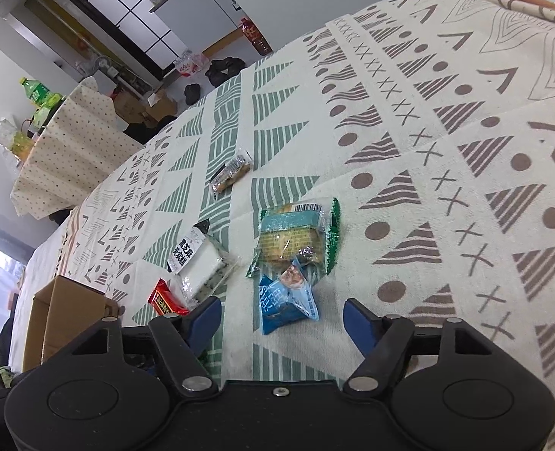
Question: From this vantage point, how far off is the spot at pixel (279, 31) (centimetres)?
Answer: 117.2 cm

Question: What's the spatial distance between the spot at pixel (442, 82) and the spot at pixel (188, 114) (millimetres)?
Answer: 434 mm

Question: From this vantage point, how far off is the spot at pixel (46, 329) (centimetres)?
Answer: 21.2 cm

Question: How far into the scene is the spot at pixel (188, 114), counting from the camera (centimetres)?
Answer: 48.8 cm

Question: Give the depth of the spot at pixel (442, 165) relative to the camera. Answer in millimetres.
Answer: 175 mm

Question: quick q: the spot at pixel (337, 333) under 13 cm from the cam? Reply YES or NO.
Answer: NO

